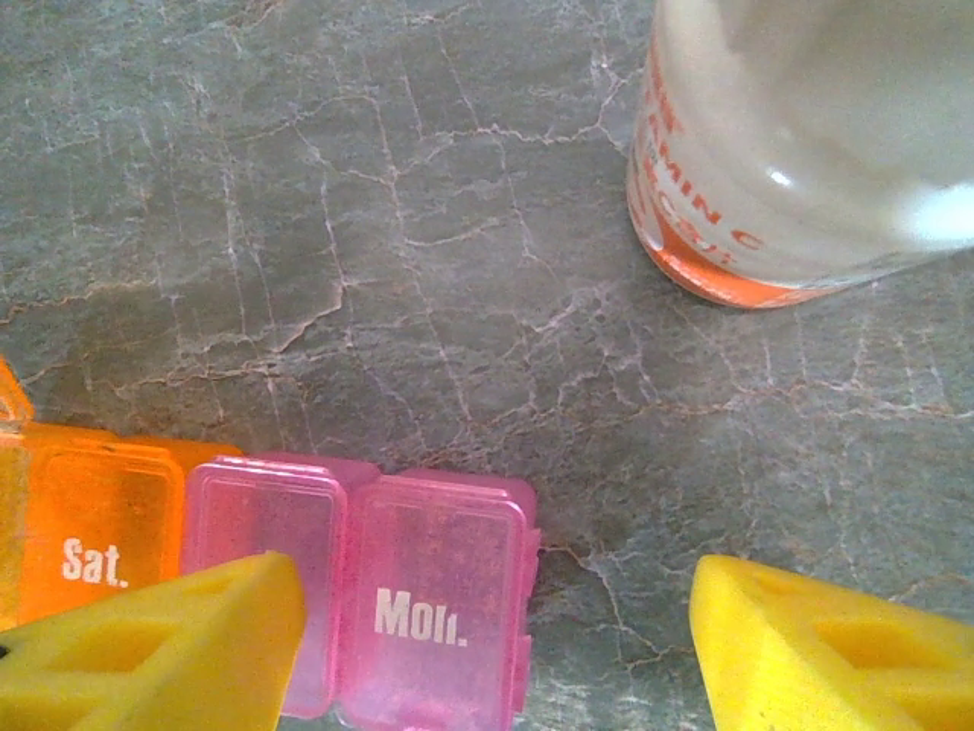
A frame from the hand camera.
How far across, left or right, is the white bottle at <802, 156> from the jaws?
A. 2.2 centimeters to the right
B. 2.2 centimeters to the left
A.
